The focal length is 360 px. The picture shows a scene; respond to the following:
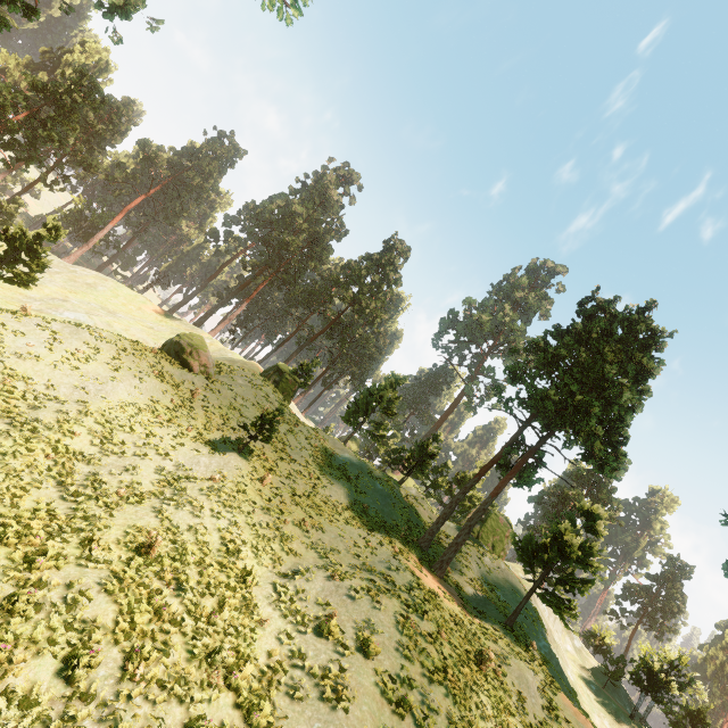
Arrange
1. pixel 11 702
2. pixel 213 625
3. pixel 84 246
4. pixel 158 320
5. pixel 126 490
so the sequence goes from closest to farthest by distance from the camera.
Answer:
pixel 11 702, pixel 213 625, pixel 126 490, pixel 158 320, pixel 84 246

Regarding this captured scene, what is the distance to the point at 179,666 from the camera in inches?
351

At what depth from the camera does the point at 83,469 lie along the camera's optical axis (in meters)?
15.5

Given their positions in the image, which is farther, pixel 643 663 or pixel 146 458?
pixel 643 663

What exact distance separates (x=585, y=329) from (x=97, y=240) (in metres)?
69.4

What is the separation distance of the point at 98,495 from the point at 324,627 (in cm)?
996

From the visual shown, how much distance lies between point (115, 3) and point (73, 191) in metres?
63.4

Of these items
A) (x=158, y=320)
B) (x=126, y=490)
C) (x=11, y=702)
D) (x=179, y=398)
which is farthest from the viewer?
(x=158, y=320)

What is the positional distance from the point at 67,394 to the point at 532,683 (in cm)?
2629

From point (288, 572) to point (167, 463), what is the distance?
8315mm

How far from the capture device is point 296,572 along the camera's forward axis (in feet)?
48.1

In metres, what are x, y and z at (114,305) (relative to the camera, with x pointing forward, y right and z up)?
(48.91, -33.55, 7.87)

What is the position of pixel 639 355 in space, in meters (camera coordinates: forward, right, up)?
(24.17, 18.32, 0.57)

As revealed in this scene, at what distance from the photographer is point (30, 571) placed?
955 centimetres

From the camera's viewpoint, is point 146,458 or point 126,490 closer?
point 126,490

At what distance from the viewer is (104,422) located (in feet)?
59.1

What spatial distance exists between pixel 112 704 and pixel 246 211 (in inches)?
3139

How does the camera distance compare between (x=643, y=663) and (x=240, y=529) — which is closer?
(x=240, y=529)

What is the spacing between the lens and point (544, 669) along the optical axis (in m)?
19.0

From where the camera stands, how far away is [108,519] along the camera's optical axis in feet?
43.1

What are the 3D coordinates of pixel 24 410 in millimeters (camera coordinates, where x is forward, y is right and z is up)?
(16094, -15012, -2037)

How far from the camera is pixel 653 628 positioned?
196 ft

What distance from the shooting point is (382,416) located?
68.6m
